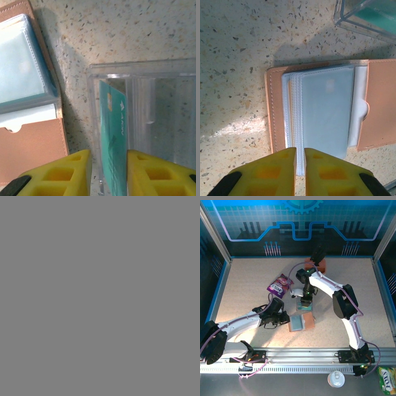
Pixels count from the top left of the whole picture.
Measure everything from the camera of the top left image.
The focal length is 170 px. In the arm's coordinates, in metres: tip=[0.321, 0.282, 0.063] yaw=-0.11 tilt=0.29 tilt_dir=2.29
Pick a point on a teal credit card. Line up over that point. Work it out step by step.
Teal credit card: pixel (114, 133)
Going straight down, the gripper lands at: (109, 156)
Offset right in the image ~ 0.003 m
Offset up in the image ~ 0.013 m
Image right, in the arm's axes = (cos(yaw), sin(yaw)) = (cos(-0.11), sin(-0.11)) = (0.994, -0.110)
Image up, in the arm's axes = (-sin(yaw), cos(yaw)) = (0.110, 0.994)
Move = offset right * image right + offset up * image up = 0.003 * (0.994, -0.110) + 0.013 * (0.110, 0.994) = (0.004, 0.013) m
Goal = tip + move = (0.321, 0.282) + (0.004, 0.013) = (0.325, 0.295) m
Length of the move = sqrt(0.004**2 + 0.013**2) = 0.014 m
Lined up already (within 0.02 m)? 0.014 < 0.02, so yes
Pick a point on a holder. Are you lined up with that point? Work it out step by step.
Holder: pixel (22, 154)
Going straight down, the gripper lands at: (109, 156)
Offset right in the image ~ -0.091 m
Offset up in the image ~ -0.033 m
Image right, in the arm's axes = (cos(yaw), sin(yaw)) = (cos(-0.11), sin(-0.11)) = (0.994, -0.110)
Image up, in the arm's axes = (-sin(yaw), cos(yaw)) = (0.110, 0.994)
Move = offset right * image right + offset up * image up = -0.091 * (0.994, -0.110) + (-0.033) * (0.110, 0.994) = (-0.094, -0.023) m
Goal = tip + move = (0.321, 0.282) + (-0.094, -0.023) = (0.227, 0.259) m
Length of the move = sqrt((-0.094)**2 + (-0.023)**2) = 0.097 m
Lined up (within 0.02 m)? 0.097 >= 0.02, so no
